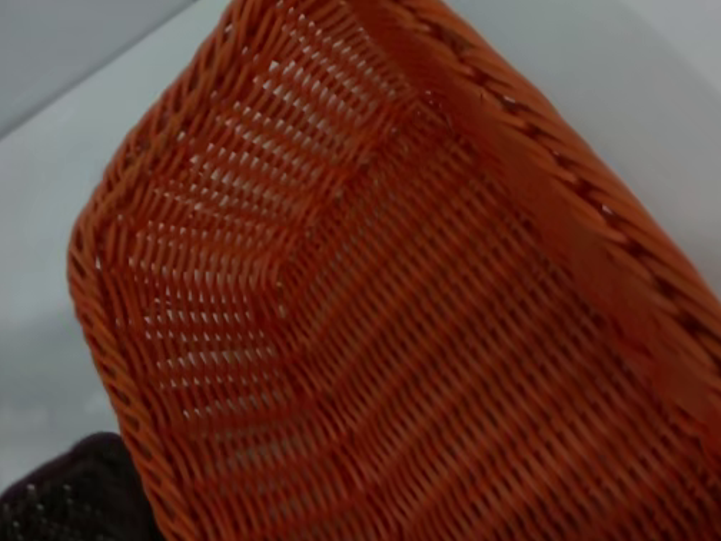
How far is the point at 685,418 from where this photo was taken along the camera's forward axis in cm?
30.2

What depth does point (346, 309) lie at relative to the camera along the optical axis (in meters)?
0.422

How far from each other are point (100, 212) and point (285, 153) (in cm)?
9.2

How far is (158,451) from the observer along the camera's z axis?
14.04 inches

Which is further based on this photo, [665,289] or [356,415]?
[356,415]

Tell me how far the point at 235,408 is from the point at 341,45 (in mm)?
171

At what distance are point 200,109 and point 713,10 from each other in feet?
0.723

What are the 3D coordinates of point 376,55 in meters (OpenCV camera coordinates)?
(0.008, -0.099, 0.395)

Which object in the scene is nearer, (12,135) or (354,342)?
(354,342)

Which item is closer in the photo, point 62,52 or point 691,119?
point 691,119

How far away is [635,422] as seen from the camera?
0.319 metres

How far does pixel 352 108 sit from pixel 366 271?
0.079m

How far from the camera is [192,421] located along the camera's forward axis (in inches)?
14.92

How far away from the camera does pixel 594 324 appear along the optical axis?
335 mm

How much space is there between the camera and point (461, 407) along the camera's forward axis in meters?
0.370

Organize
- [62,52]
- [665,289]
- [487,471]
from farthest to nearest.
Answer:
[62,52] > [487,471] > [665,289]

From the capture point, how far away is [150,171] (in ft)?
1.348

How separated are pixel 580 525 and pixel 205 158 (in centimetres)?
23.4

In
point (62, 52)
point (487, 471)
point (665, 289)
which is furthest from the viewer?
point (62, 52)

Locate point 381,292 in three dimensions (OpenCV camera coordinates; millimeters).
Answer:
(10, 11, 410)

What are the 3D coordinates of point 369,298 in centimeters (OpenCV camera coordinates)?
(0.4, 1.3, 41.4)

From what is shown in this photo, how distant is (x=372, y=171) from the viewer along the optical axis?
42.9 centimetres

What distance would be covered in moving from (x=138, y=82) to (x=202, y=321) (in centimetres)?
22.2
